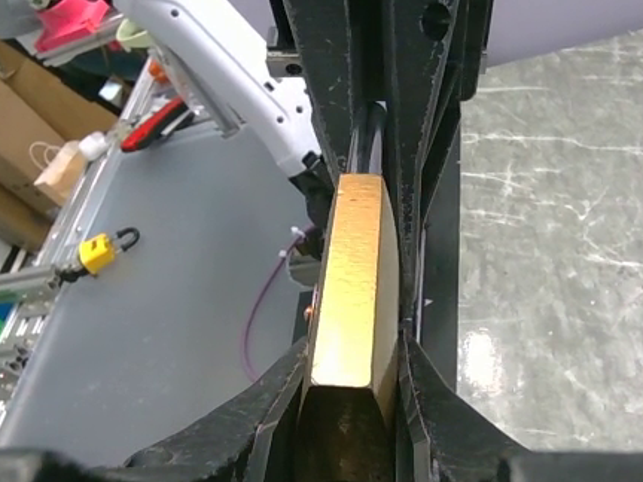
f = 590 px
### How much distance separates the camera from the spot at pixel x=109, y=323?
0.73 m.

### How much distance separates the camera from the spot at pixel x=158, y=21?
0.47 m.

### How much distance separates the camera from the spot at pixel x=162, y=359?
0.65 m.

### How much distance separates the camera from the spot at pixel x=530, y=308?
0.49 m.

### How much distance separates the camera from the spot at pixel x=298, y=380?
0.11 m.

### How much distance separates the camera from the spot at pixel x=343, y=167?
0.17 m.

